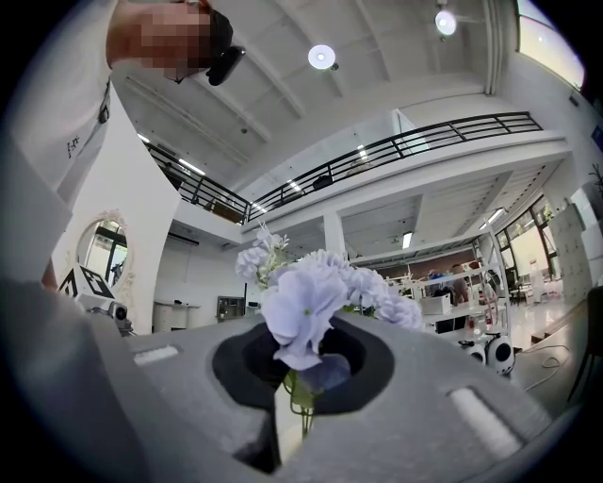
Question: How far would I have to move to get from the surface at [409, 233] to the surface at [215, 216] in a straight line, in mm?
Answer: 4252 mm.

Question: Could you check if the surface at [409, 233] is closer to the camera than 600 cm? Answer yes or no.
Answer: Yes.

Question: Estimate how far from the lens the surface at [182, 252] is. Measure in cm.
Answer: 304.7 cm.

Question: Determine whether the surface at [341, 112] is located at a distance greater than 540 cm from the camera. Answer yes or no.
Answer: No.

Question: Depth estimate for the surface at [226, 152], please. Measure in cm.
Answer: 439.7 cm.

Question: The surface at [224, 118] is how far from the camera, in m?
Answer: 3.380 m.

